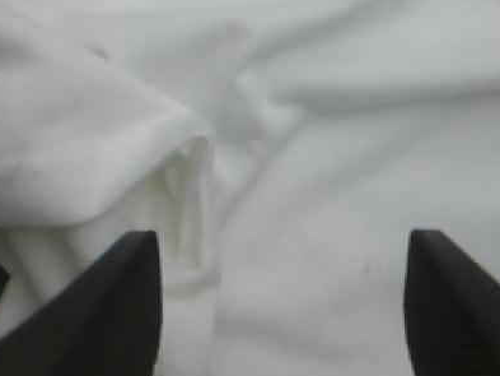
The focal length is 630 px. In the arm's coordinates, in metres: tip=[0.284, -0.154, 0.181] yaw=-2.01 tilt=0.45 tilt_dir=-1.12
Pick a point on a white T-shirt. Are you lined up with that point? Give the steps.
White T-shirt: at (389, 26)
Going straight down, the gripper lands at: (200, 197)
Error right in the image ≈ 0.075 m
Error up in the image ≈ 0.059 m
Image right, in the arm's axes = (cos(yaw), sin(yaw)) = (cos(-2.01), sin(-2.01)) = (-0.425, -0.905)
Image up, in the arm's axes = (-sin(yaw), cos(yaw)) = (0.905, -0.425)
Move = error right × image right + error up × image up = 0.075 × (-0.425, -0.905) + 0.059 × (0.905, -0.425) = (0.022, -0.093) m
Target = tip + move = (0.284, -0.154) + (0.022, -0.093) = (0.306, -0.247) m
Length of the move = √(0.022² + (-0.093)²) = 0.096 m
Lined up (within 0.02 m)? 0.096 ≥ 0.02, so no
